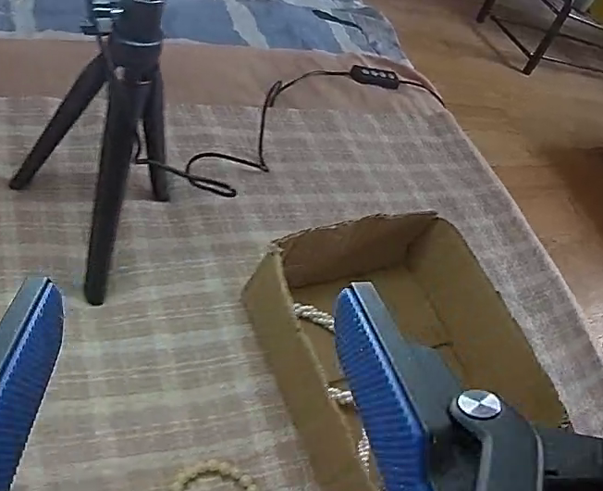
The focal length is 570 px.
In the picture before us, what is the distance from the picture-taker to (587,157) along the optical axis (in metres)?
1.624

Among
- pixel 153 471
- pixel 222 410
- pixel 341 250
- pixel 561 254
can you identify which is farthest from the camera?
pixel 561 254

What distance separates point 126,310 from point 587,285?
113.9cm

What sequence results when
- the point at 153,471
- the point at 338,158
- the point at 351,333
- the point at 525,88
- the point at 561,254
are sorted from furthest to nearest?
the point at 525,88 > the point at 561,254 > the point at 338,158 > the point at 153,471 > the point at 351,333

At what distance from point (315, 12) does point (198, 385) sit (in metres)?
0.608

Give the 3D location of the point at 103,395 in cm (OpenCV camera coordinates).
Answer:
(-11.6, 9.4, 32.4)

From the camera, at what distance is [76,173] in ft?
1.379

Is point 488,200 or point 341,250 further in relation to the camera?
point 488,200

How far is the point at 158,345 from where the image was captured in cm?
36.3

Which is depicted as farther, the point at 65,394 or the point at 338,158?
the point at 338,158

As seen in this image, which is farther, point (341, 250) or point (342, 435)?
point (341, 250)

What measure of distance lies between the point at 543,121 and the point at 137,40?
1.623 m

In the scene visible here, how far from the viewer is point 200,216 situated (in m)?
0.445

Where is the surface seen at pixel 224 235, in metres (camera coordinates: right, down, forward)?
(-0.060, -0.007, 0.441)

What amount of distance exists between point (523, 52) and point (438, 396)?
205.8 cm

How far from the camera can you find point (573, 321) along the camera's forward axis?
20.91 inches

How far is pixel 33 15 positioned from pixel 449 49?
4.693 ft

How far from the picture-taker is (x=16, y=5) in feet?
1.774

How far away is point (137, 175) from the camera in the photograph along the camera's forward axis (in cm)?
44.6

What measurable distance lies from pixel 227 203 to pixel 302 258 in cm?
9.7

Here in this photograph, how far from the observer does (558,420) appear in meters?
0.381

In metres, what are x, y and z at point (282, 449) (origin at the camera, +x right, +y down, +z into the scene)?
(-0.008, 0.131, 0.350)

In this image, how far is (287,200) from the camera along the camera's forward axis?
49.2 cm
